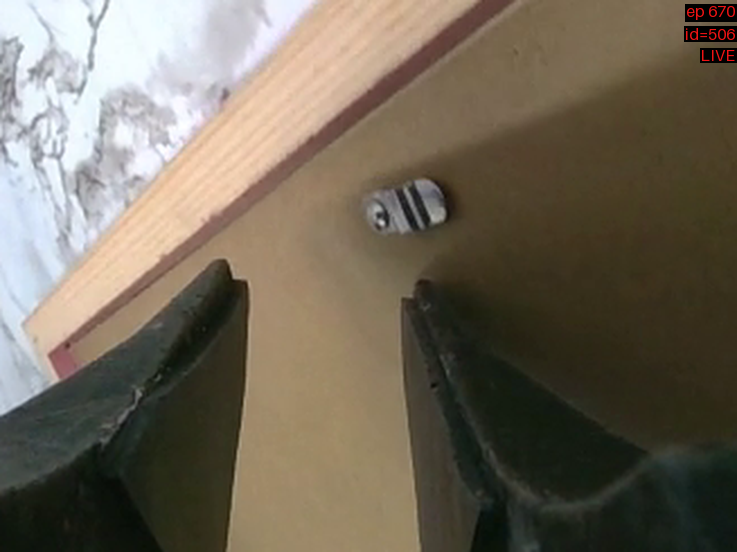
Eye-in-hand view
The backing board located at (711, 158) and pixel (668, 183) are 7 millimeters apart.
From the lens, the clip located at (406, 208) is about 143 millimeters away.
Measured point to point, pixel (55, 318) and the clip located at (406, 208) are 191 millimeters apart.
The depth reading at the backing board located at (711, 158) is 105 millimeters.
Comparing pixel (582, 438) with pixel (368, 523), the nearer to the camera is pixel (582, 438).
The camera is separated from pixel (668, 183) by 110 millimeters.
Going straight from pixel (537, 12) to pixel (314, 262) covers 78 millimeters.
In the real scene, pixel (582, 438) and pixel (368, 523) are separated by 129 millimeters, point to point.
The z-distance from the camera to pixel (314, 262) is 173 millimeters.
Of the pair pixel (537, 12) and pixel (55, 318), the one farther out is pixel (55, 318).
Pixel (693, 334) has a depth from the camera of 118 millimeters.
